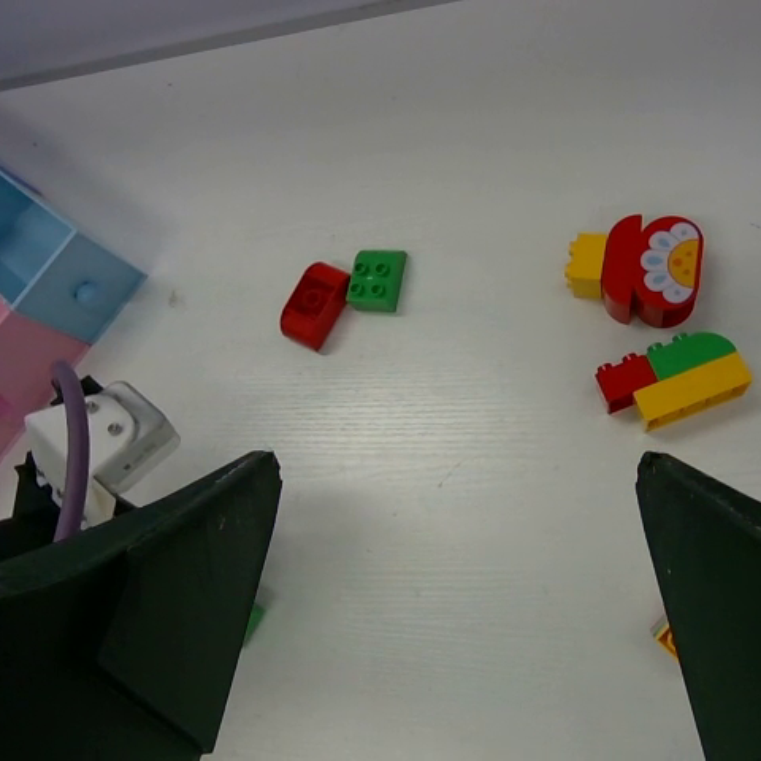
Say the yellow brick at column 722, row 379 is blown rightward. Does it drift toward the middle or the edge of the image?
the edge
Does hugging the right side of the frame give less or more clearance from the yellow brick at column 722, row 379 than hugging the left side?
less
